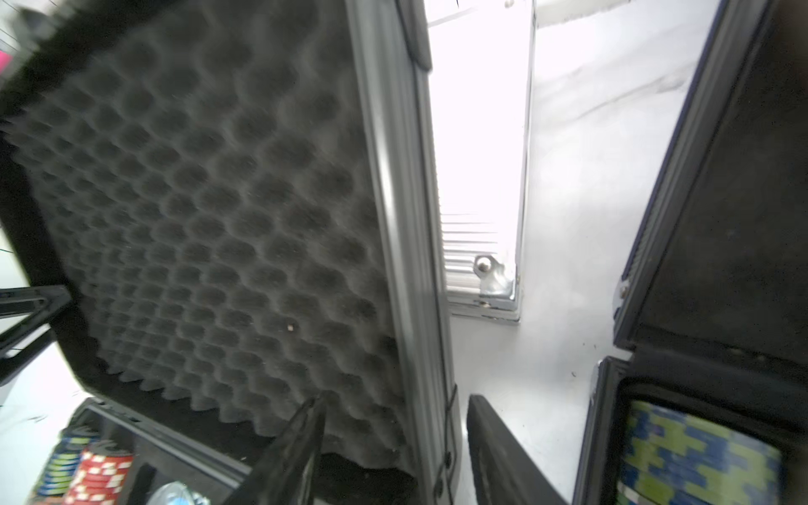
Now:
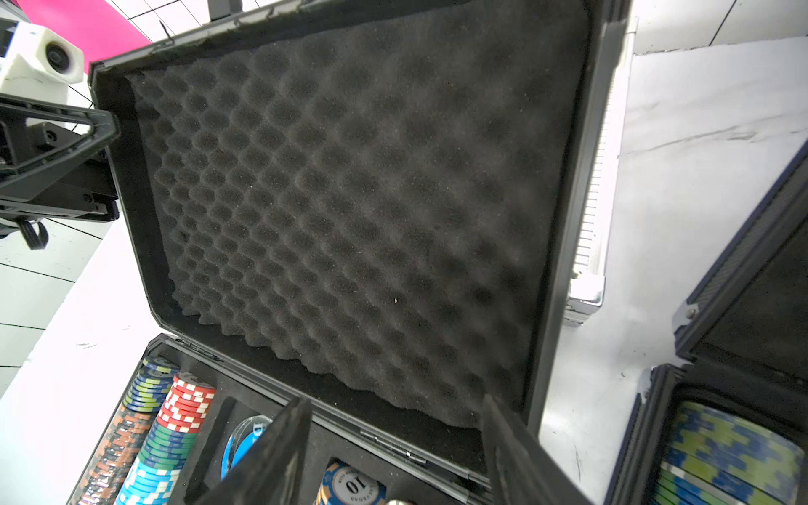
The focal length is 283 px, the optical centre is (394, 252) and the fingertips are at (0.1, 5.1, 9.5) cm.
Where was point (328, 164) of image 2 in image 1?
[189, 185]
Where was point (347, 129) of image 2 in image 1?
[193, 141]
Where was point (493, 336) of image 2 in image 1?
[384, 354]
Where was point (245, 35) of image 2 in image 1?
[63, 55]
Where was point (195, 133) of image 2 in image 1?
[71, 175]
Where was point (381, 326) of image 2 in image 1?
[280, 360]
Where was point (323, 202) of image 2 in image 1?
[193, 229]
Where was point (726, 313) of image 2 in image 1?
[653, 285]
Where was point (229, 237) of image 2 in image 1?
[128, 282]
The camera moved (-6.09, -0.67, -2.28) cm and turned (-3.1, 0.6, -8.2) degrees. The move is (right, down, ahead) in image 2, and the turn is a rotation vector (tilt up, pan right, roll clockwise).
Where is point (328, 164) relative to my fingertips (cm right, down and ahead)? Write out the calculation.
Same point in image 1: (189, 185)
Lens distortion: small
With the camera's turn undone = (189, 185) rotated by (3.1, -0.6, 8.2) degrees = (194, 138)
Shift in x = 194 - 328 = -134 px
Pixels from centre = 194 - 394 = -200 px
Depth = (focal length * move right - pixels from centre * move ahead) / shift = (283 * (-6.09) - (-200) * (-2.28)) / (-134) = (-1723.47 - 456) / (-134) = -2179.47 / (-134) = 16.3 cm
Right of the camera ≈ -3.8 cm
Down from the camera ≈ -4.7 cm
From the fingertips = (right, down, depth) - fingertips = (-3.8, -4.7, 16.3) - (0.1, 5.1, 9.5) = (-3.9, -9.8, 6.8) cm
Would the fingertips close on that exact spot? no
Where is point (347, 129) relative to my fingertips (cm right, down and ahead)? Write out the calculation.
Same point in image 1: (193, 141)
Lens distortion: small
With the camera's turn undone = (193, 141) rotated by (3.1, -0.6, 8.2) degrees = (203, 93)
Shift in x = 203 - 347 = -144 px
Pixels from centre = 203 - 394 = -191 px
Depth = (focal length * move right - pixels from centre * move ahead) / shift = (283 * (-6.09) - (-191) * (-2.28)) / (-144) = (-1723.47 - 435.48) / (-144) = -2158.95 / (-144) = 15.0 cm
Right of the camera ≈ -2.5 cm
Down from the camera ≈ -6.1 cm
From the fingertips = (right, down, depth) - fingertips = (-2.5, -6.1, 15.0) - (0.1, 5.1, 9.5) = (-2.6, -11.2, 5.5) cm
Would the fingertips close on that exact spot? no
